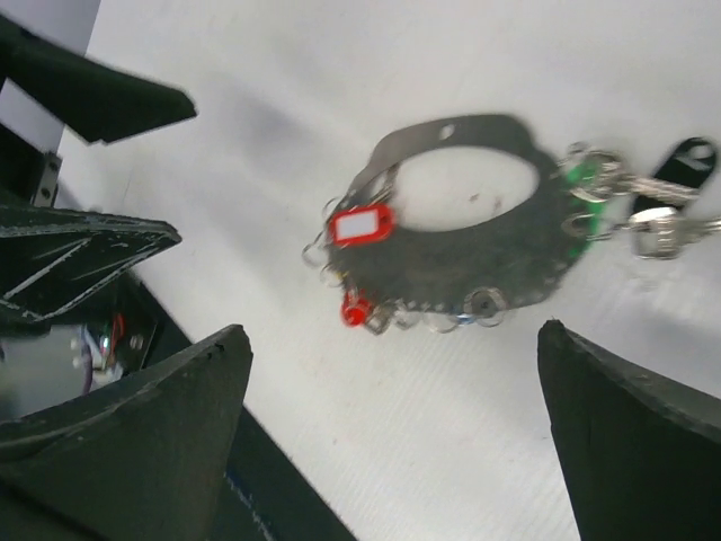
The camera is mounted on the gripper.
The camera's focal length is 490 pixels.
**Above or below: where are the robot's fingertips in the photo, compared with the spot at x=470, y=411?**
Above.

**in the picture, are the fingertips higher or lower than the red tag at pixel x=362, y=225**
Lower.

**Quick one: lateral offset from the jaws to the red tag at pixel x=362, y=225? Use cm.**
Left 2.2 cm.

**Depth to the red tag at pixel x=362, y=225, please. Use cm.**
About 32.2 cm.

